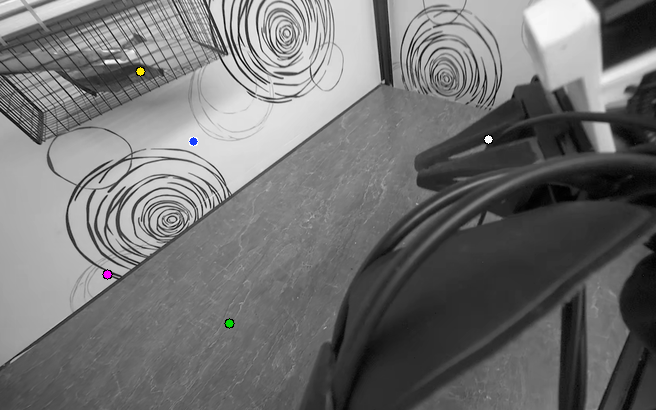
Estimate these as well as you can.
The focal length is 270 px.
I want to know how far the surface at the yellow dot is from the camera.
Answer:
Maybe 16.0 inches.
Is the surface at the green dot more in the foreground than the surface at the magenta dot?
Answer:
Yes.
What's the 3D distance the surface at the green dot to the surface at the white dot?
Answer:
They're about 18.1 inches apart.
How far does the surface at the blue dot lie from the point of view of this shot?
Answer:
24.8 inches.
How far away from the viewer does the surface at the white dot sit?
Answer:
Estimated at 7.2 inches.
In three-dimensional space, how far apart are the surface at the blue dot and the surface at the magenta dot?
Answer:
Roughly 13.3 inches.
